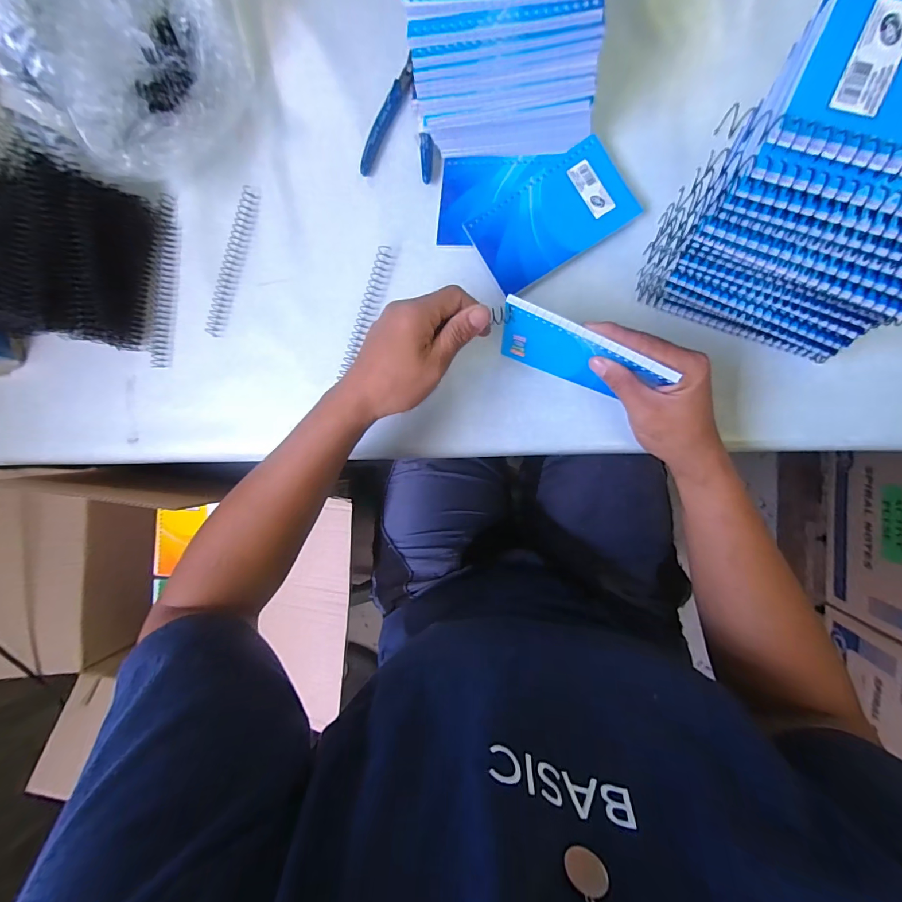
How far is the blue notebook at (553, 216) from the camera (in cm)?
34.9
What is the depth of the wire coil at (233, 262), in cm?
40.8
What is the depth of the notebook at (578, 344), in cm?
31.2
